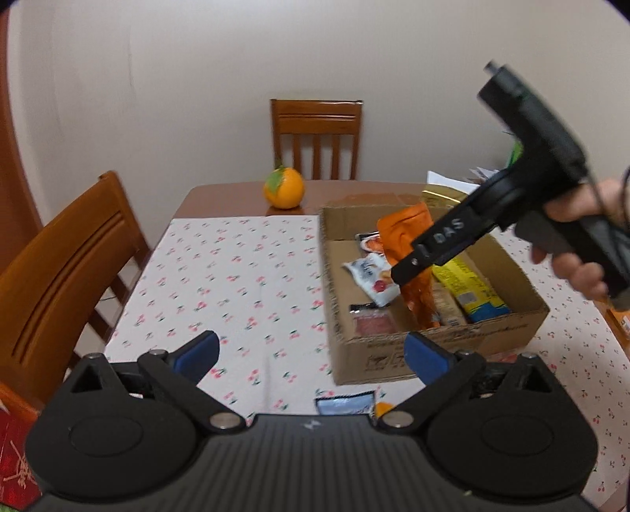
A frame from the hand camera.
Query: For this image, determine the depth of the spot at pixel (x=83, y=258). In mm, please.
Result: 354
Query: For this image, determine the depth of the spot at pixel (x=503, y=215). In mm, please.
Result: 158
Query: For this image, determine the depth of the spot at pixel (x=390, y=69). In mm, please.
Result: 1027
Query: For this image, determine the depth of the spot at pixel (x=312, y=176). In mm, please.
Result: 1253
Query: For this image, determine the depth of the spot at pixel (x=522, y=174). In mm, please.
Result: 142
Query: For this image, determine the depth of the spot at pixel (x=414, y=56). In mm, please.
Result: 983
